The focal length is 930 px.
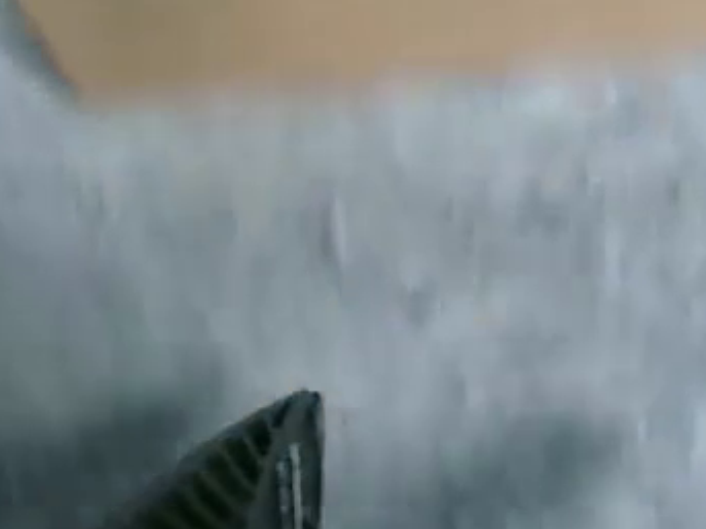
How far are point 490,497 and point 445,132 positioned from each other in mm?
84

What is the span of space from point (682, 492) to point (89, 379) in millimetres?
115

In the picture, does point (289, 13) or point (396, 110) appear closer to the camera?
point (289, 13)

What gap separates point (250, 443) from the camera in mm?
112

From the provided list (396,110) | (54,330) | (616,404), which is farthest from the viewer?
(396,110)

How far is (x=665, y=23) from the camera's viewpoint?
0.198m

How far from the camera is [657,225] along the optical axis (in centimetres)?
19.2

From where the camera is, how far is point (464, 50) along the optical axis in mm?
203

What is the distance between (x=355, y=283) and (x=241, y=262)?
0.025 m

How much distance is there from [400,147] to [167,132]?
0.181ft

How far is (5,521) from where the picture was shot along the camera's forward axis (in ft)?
0.579

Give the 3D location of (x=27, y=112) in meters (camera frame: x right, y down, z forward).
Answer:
(-0.078, -0.037, 0.227)

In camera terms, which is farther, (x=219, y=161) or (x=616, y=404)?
(x=219, y=161)

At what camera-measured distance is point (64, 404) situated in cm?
18.7

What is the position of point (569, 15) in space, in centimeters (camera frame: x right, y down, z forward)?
(4.6, -5.3, 19.4)

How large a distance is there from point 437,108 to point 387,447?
0.083 meters

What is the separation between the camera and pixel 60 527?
6.88 inches

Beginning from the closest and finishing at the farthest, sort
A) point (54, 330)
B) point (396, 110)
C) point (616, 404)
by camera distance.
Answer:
point (616, 404), point (54, 330), point (396, 110)

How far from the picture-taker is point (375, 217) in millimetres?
201

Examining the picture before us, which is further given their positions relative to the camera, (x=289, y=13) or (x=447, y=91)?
(x=447, y=91)

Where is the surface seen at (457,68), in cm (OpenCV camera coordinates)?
(2.4, -4.4, 20.8)

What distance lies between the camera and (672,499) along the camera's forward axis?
16.4cm
